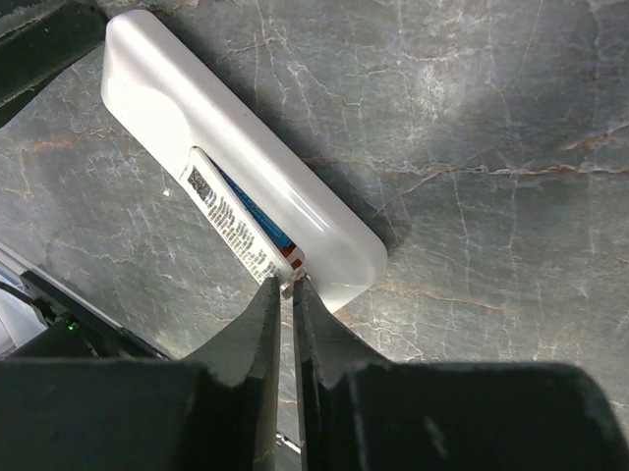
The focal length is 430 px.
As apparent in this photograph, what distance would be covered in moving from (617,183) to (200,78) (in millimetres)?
125

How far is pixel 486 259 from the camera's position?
0.135m

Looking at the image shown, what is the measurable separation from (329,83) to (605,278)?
3.76 inches

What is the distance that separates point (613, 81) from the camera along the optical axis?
0.096 m

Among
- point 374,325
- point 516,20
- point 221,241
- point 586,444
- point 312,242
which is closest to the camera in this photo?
point 586,444

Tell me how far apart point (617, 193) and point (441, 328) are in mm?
73

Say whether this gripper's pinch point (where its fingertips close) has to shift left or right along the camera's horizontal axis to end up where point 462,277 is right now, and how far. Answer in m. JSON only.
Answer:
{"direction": "right", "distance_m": 0.058}

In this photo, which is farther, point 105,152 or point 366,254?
point 105,152

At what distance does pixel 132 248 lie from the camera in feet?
0.862

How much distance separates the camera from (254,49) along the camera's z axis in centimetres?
14.1

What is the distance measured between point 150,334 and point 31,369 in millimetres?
308

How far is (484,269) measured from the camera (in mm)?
137

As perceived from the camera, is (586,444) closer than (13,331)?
Yes

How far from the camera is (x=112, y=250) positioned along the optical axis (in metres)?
0.281

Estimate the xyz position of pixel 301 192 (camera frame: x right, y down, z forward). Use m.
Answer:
(-0.004, -0.014, 0.139)

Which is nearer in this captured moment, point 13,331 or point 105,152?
point 105,152

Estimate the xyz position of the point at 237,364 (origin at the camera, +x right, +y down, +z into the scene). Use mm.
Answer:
(-14, 23, 75)

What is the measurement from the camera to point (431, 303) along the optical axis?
15.5 centimetres

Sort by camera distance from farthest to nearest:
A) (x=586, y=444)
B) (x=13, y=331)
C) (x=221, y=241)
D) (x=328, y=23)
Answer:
(x=13, y=331) → (x=221, y=241) → (x=328, y=23) → (x=586, y=444)

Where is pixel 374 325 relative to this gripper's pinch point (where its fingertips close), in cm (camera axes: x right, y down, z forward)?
(3.4, 2.0, 2.8)

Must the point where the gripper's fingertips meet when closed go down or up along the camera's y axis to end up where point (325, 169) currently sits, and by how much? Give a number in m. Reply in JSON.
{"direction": "up", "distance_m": 0.041}

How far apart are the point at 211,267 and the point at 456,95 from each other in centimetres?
15.3

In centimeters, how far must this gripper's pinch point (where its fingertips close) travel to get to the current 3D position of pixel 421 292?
4.8

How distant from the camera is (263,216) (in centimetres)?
14.7

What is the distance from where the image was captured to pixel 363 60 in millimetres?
123

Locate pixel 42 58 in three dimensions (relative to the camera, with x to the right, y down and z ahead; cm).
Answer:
(-11.1, -7.3, 16.7)

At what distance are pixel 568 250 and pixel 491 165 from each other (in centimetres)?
3.2
